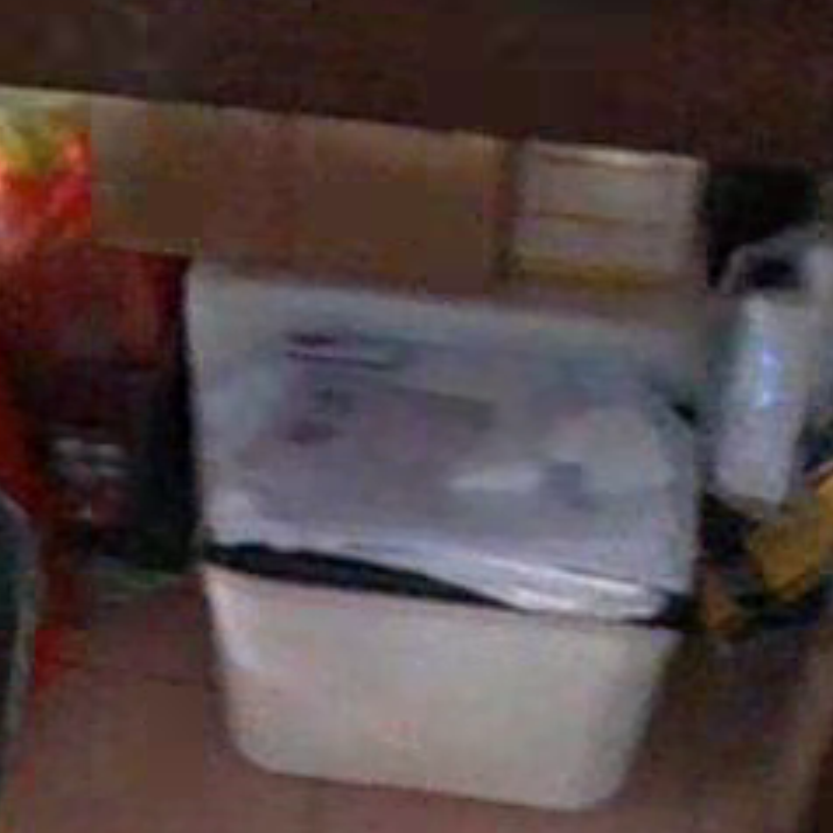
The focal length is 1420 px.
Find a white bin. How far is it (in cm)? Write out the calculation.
Pixel: (376, 691)
Edges: (223, 667), (646, 724)
Span in pixels = √((646 − 223)² + (724 − 667)²) = 427 px
Physical span ≈ 29.2 cm
Depth = focal length × physical span / span in pixels = 1420 × 29.2 / 427 = 97.1 cm
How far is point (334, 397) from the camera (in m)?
0.969
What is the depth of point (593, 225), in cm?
103.2
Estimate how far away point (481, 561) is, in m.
0.869
